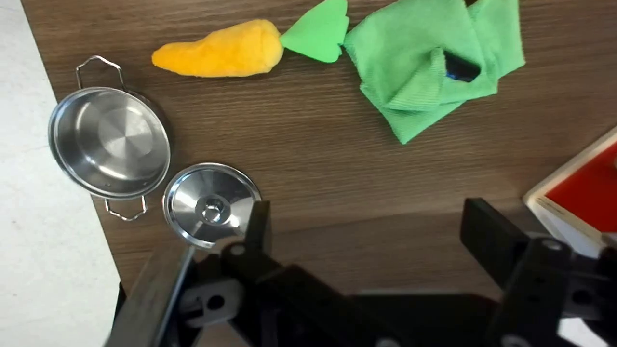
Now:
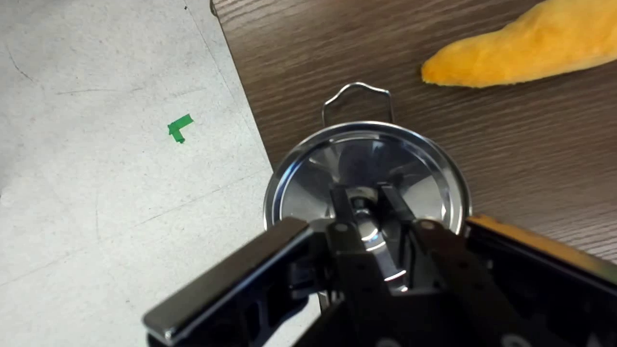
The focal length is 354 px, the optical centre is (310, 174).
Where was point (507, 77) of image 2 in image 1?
[194, 72]
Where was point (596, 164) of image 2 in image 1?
[267, 138]
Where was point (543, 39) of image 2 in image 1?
[205, 53]
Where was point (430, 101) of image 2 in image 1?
[165, 78]
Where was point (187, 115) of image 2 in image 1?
hidden
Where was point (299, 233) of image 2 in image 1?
on the gripper
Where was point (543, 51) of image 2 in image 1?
[206, 60]
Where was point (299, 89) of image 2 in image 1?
[75, 51]
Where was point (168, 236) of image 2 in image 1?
hidden
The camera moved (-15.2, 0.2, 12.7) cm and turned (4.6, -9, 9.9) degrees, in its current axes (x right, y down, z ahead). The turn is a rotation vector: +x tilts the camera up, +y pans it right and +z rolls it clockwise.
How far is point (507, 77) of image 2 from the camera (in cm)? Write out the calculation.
In image 1: (194, 72)
Lens distortion: small
With the camera's turn undone = (194, 72) rotated by (-4.6, 9, -9.9) degrees = (242, 121)
Parallax in x = 242 − 507 = -265 px
Pixels from centre = 242 − 310 = -68 px
Depth = (focal length × move right − pixels from centre × move ahead) / parallax = (354 × (-15.2) − (-68) × 12.7) / (-265) = (-5380.8 − (-863.6)) / (-265) = -4517.2 / (-265) = 17.0 cm
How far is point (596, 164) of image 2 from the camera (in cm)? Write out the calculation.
In image 1: (267, 138)
Lens distortion: small
With the camera's turn undone = (267, 138) rotated by (-4.6, 9, -9.9) degrees = (320, 170)
Parallax in x = 320 − 596 = -276 px
Pixels from centre = 320 − 310 = 10 px
Depth = (focal length × move right − pixels from centre × move ahead) / parallax = (354 × (-15.2) − 10 × 12.7) / (-276) = (-5380.8 − 127) / (-276) = -5507.8 / (-276) = 20.0 cm
